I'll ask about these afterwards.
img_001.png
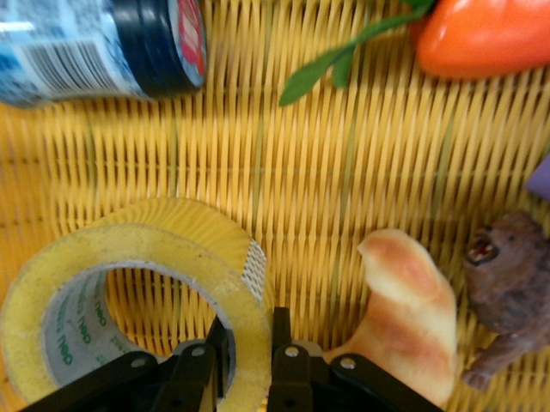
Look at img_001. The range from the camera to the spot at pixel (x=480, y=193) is 15.9 cm.
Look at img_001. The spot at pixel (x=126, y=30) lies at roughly 11.1 cm from the camera.
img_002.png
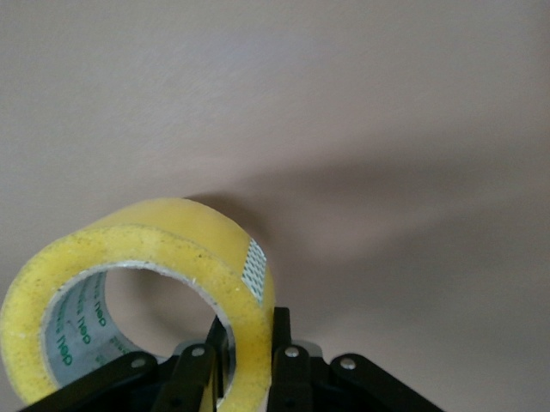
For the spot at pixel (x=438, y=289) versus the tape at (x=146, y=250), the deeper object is the spot at pixel (x=438, y=289).
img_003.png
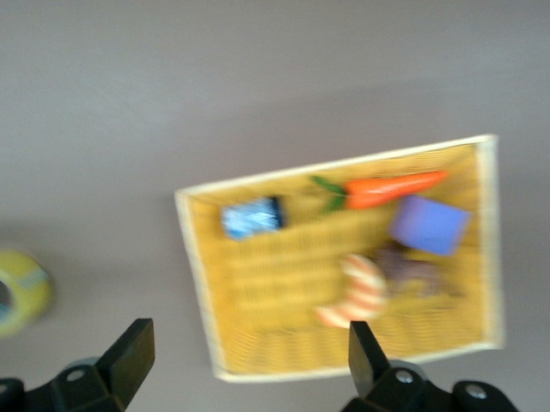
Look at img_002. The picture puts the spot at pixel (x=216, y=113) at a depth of 19.3 cm.
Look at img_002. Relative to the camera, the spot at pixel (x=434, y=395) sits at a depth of 22.6 cm.
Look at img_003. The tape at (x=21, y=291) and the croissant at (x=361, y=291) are 47.6 cm apart.
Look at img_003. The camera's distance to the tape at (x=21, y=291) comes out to 45.9 cm.
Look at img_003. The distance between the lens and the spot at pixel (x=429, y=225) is 42.5 cm.
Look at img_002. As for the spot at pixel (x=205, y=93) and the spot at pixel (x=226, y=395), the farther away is the spot at pixel (x=205, y=93).
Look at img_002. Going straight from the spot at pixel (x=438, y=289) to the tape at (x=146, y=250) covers 17.9 cm.
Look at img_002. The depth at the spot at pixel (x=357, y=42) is 18.1 cm.
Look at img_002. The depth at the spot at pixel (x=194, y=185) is 20.3 cm.
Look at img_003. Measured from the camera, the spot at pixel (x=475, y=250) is 43.9 cm away.
